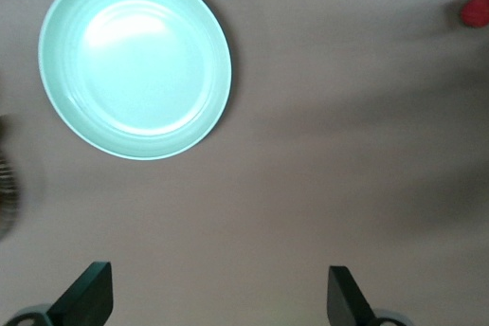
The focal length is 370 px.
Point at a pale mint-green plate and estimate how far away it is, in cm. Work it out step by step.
Location: (134, 55)
Opposite edges: (39, 62), (229, 62)
Size in pixels = 229 - 39 = 190 px
Physical size ≈ 19.6 cm
Distance = focal length · physical size / size in pixels = 370 · 19.6 / 190 = 38.2 cm
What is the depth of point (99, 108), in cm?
41.2
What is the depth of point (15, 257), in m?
0.497
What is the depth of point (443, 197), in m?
0.459
